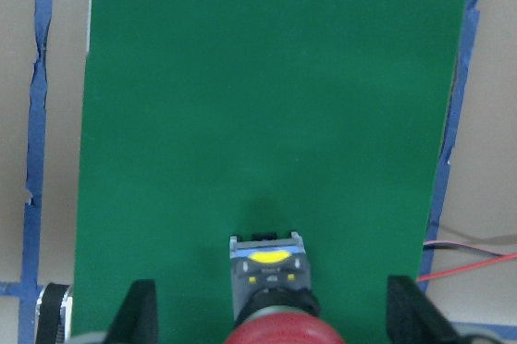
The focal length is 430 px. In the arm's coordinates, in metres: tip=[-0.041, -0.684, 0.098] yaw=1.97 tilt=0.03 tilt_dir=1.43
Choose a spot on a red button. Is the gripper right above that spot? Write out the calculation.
Red button: at (282, 335)
Where the gripper would land: (270, 294)
Gap right in the image: about 0.002 m
Gap up in the image: about -0.001 m
Image right, in the arm's axes = (cos(yaw), sin(yaw)) = (cos(1.97), sin(1.97)) = (-0.389, 0.921)
Image up, in the arm's axes = (-sin(yaw), cos(yaw)) = (-0.921, -0.389)
Move = gap right * image right + gap up * image up = 0.002 * (-0.389, 0.921) + (-0.001) * (-0.921, -0.389) = (0.000, 0.002) m
Target = tip + move = (-0.041, -0.684) + (0.000, 0.002) = (-0.041, -0.682) m
Length of the move = sqrt(0.000^2 + 0.002^2) = 0.002 m
Lined up (within 0.02 m)? 0.002 < 0.02, so yes
